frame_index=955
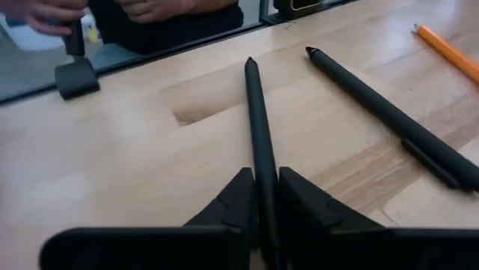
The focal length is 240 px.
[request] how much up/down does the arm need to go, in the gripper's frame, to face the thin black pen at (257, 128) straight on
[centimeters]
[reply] up 1.5
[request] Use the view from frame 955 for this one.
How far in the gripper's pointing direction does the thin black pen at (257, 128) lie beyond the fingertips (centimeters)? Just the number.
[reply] 2.6
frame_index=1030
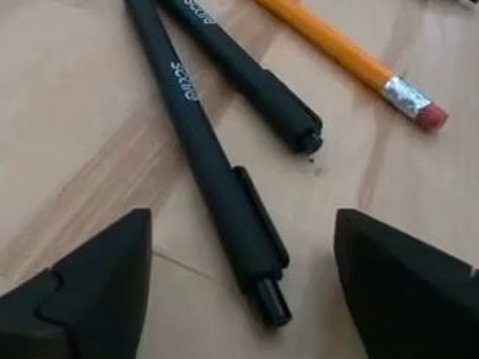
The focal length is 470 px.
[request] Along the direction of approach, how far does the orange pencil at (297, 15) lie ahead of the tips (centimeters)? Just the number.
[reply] 8.4
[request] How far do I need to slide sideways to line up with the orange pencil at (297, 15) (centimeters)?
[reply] right 2.6
